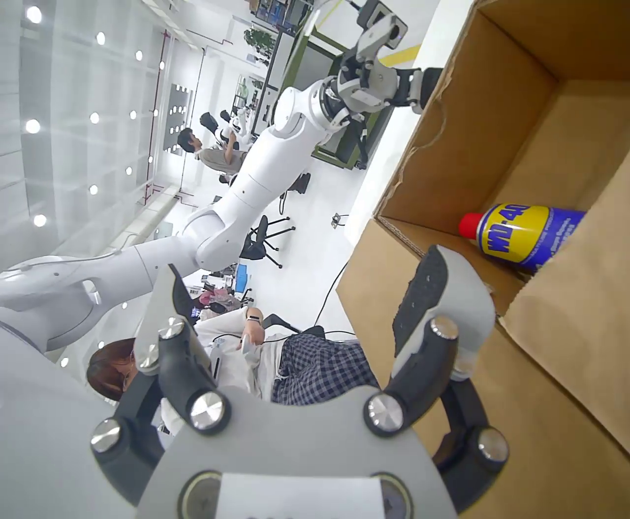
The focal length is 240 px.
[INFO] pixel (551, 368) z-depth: 11.1 centimeters
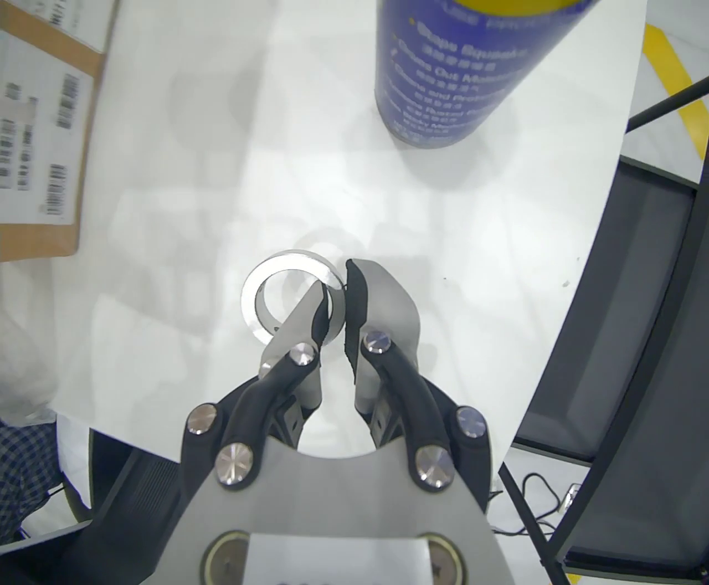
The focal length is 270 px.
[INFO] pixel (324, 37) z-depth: 14.1 centimeters
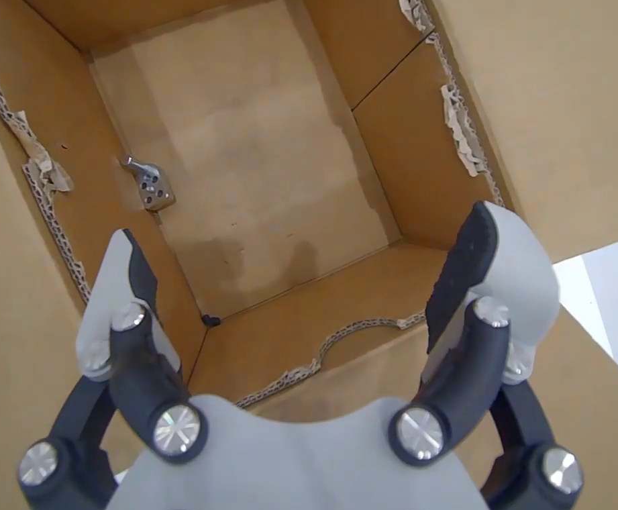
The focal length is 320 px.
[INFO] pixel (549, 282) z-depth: 8.2 centimeters
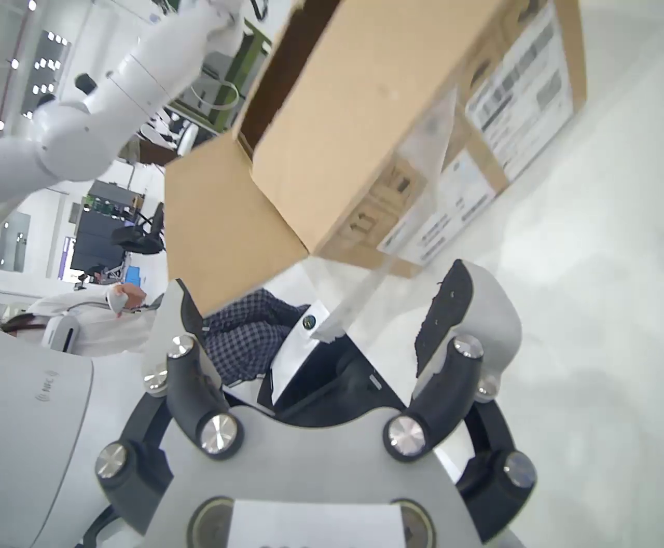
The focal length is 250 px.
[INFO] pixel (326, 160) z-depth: 18.1 centimeters
